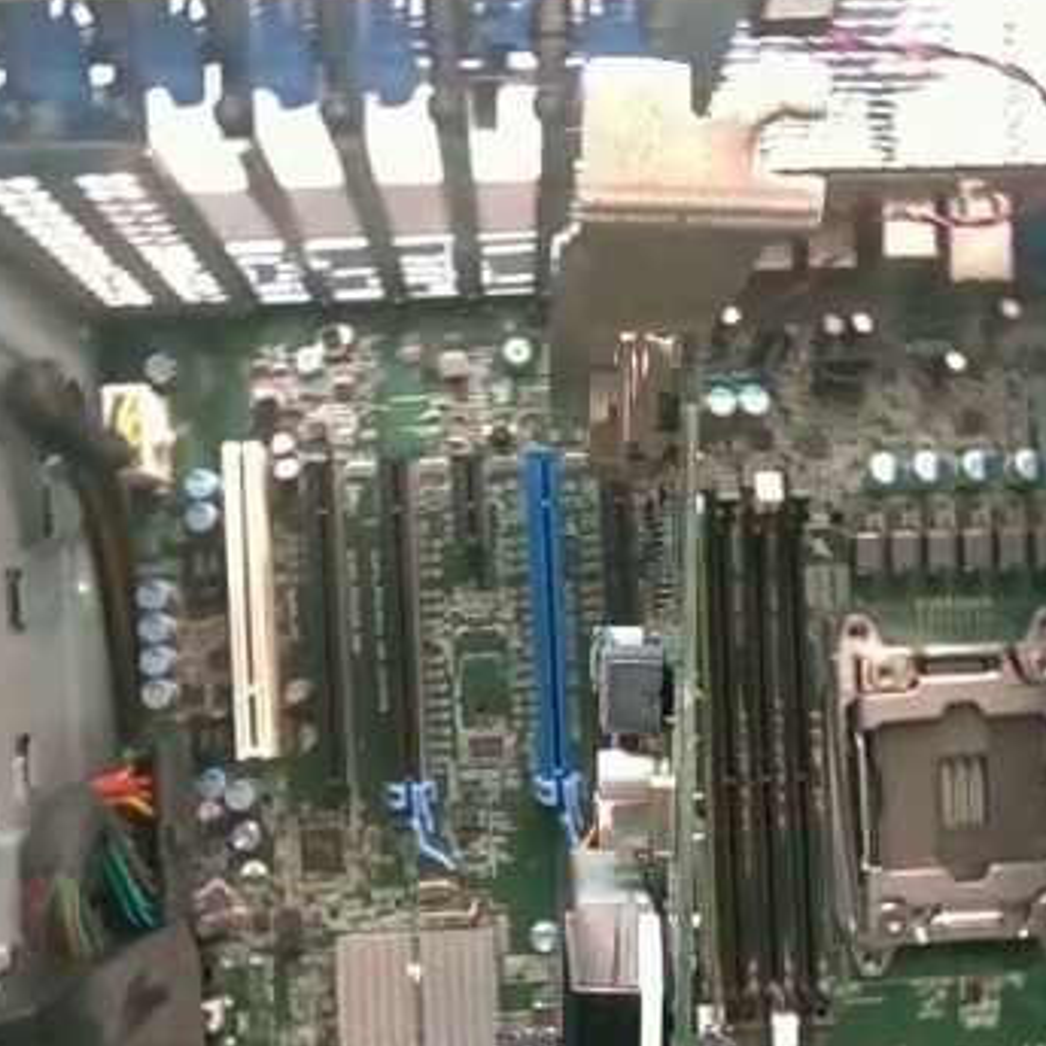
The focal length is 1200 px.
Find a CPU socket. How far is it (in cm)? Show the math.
Location: (962, 819)
Edge pixels: (955, 646), (965, 940)
Apparent size = sqrt((965 - 955)**2 + (940 - 646)**2) = 294 px
True size ~ 8.4 cm
Depth = focal length * true size / apparent size = 1200 * 8.4 / 294 = 34.3 cm
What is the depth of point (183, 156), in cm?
23.7
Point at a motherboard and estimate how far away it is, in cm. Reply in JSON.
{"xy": [941, 561], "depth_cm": 33.6}
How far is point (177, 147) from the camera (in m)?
0.233
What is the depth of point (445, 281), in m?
0.319
